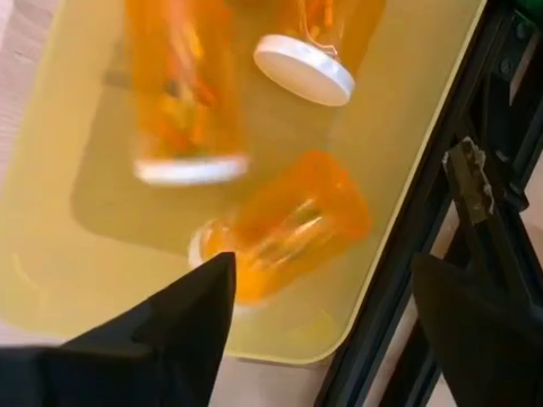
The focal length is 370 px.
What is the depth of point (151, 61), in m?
0.153
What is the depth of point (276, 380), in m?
0.223
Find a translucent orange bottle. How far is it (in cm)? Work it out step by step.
Pixel: (171, 131)
Opposite edges: (135, 93), (237, 88)
Span in the image = √((237 − 135)² + (93 − 88)²) = 102 px
Physical span ≈ 4.4 cm
Depth = focal length × physical span / span in the image = 370 × 4.4 / 102 = 16.0 cm
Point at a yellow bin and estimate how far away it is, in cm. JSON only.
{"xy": [85, 250], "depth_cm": 16.9}
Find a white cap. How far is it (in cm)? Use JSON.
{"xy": [321, 80], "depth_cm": 14.7}
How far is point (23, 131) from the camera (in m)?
0.150
